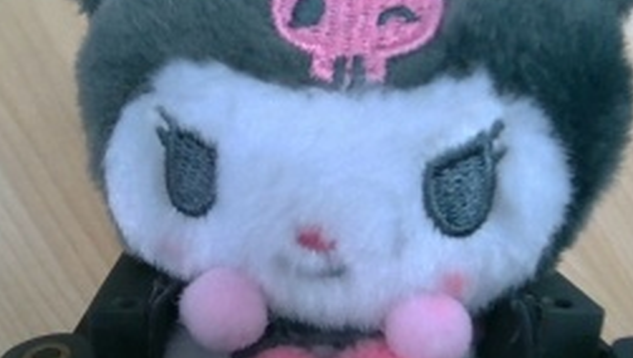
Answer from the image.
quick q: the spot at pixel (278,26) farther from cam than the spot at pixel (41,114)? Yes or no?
no
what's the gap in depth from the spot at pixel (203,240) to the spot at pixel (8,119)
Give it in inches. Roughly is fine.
9in
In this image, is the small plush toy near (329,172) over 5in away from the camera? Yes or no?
no
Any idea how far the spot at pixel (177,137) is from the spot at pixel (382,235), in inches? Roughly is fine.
1in
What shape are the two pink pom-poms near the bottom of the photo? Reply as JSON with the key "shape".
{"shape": "round"}
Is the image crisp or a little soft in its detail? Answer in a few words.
A little soft
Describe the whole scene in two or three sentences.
A plush character with a white face, a dark hood and a pink skull emblem on its forehead fills most of the view. Two pink pom-poms hang below its face, and black mechanical parts show at the lower left and right. The background is a light wood-grain surface.
